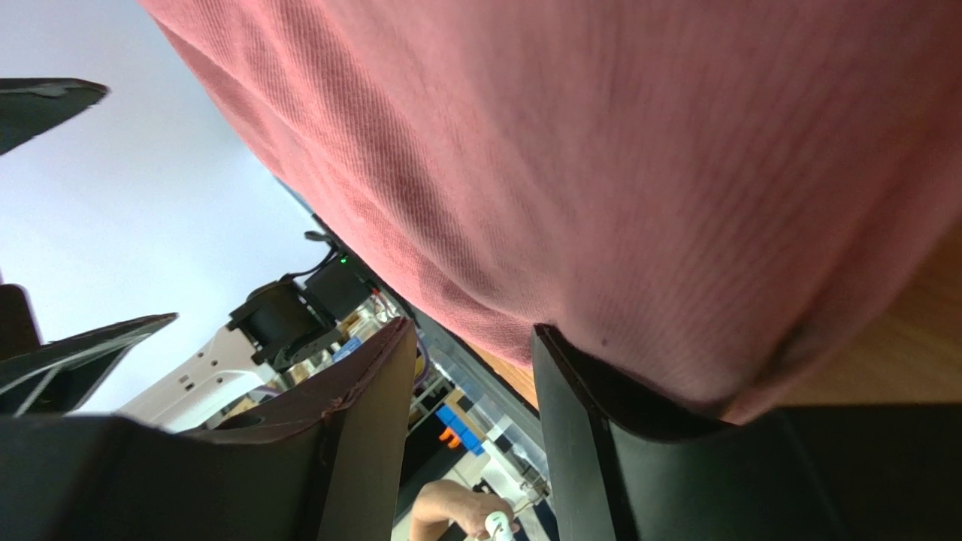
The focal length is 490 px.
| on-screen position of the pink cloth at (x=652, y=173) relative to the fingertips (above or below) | above |
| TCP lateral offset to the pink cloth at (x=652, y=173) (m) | right by 0.024 |
